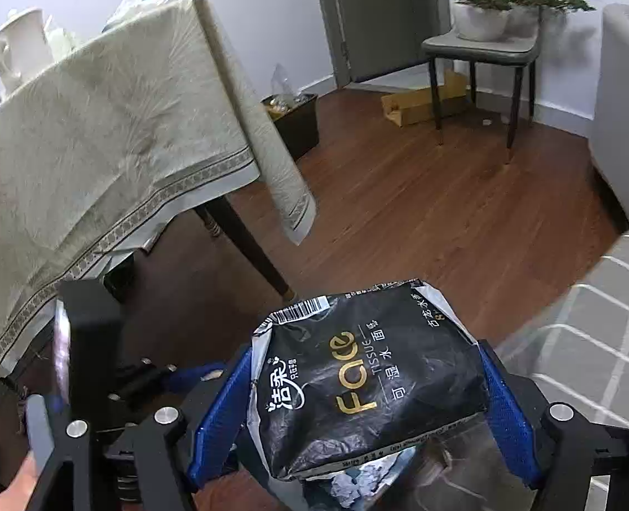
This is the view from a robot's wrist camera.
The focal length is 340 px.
the surface at (x=123, y=43) camera range (centimeters) ... 30.5
larger camera distance the bin located at (x=342, y=496) or the surface at (x=229, y=87) ... bin located at (x=342, y=496)
the surface at (x=232, y=86) or the surface at (x=539, y=90) farther away ... surface at (x=539, y=90)
depth separation the surface at (x=487, y=229) to the surface at (x=543, y=157) (centimeters) ... 18.2
the surface at (x=536, y=193) z-depth (centimeters) ... 93.5
dist the surface at (x=536, y=193) to the bin located at (x=342, y=496) (centimeters) ... 103.9
distance the surface at (x=232, y=86) to the surface at (x=229, y=87) (centimeters) ... 0.5
